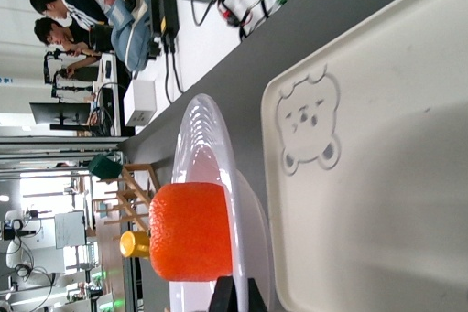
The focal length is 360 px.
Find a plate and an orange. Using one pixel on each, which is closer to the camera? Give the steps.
Plate: pixel (203, 156), depth ≈ 22.9 cm
Orange: pixel (190, 222), depth ≈ 19.6 cm
Depths: 19.6 < 22.9
Closer: orange
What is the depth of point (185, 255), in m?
0.195
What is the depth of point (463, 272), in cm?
23.0
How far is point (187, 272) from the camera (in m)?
0.199
